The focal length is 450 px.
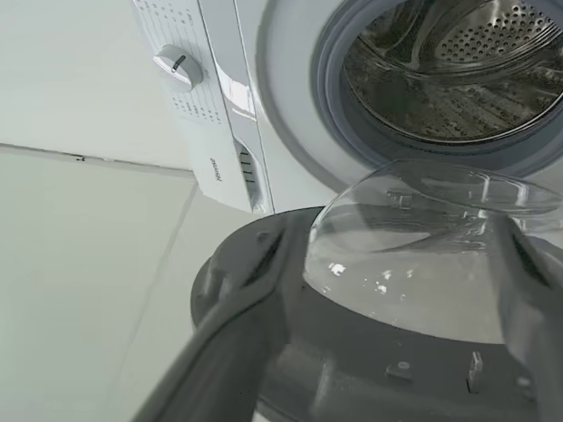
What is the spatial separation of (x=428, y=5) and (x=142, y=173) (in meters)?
0.988

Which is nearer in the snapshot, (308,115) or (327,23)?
(327,23)

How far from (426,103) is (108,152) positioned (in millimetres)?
999

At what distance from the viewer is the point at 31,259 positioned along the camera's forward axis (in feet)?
4.343

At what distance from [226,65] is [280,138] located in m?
0.112

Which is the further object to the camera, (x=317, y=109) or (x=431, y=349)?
(x=317, y=109)

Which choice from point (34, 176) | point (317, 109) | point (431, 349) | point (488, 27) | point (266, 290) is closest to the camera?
point (266, 290)

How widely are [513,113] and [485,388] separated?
0.654 m

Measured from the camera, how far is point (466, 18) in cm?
78.1

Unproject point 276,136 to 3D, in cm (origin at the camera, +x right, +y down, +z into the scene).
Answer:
(-0.5, -9.8, 60.1)

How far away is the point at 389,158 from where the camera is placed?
61.4cm

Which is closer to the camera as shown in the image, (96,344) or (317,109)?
(317,109)

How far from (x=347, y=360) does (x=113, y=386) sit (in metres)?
0.955

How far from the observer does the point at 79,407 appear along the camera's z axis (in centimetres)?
108.2

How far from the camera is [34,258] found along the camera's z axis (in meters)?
1.322

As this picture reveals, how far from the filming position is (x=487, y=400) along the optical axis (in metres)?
0.244

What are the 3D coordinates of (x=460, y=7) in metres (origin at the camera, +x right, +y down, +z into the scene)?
(0.317, -0.372, 0.755)

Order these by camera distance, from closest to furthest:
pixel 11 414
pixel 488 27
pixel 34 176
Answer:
pixel 488 27 → pixel 11 414 → pixel 34 176

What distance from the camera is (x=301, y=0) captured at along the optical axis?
0.447 m

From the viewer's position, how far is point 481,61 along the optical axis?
2.743 feet

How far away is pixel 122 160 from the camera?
1.492m

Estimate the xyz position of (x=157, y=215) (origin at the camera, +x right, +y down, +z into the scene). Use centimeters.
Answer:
(-33.4, 1.2, 135.4)

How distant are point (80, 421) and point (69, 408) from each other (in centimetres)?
4.1
